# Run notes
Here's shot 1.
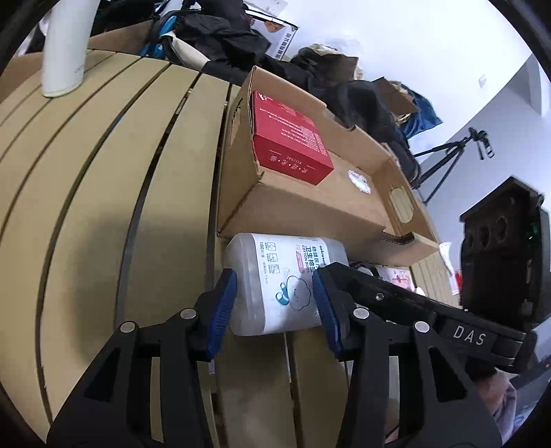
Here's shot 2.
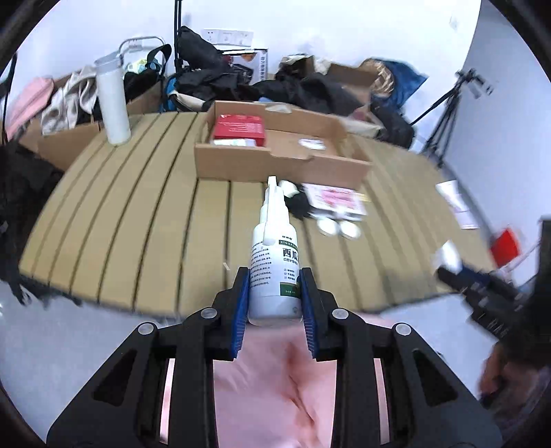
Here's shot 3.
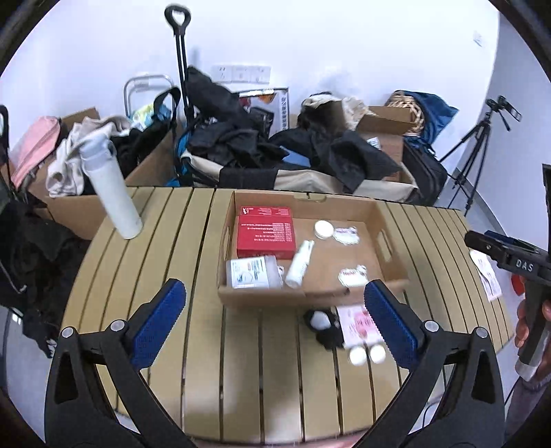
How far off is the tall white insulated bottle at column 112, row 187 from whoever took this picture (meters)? Approx. 0.298 metres
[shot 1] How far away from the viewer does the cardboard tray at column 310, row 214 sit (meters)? Approx. 0.131 metres
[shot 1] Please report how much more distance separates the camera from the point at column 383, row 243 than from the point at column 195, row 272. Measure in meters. Approx. 0.056 metres
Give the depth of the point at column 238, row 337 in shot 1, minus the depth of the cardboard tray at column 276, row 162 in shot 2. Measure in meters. -0.217 metres
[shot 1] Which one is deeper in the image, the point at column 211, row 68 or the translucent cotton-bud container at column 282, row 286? The point at column 211, row 68
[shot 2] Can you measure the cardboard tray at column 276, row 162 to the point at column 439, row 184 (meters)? Approx. 0.581 metres
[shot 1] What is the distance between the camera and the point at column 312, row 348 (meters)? Approx. 0.144 metres
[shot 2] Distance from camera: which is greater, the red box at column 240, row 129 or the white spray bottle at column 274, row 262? The red box
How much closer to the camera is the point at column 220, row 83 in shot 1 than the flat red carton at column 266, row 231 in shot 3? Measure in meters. 0.096 metres
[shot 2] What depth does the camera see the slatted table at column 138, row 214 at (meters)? Approx. 0.282 metres
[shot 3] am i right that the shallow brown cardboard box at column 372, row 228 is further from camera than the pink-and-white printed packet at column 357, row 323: Yes
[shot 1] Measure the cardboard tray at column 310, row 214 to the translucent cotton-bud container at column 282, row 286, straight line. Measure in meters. Approx. 0.047 metres
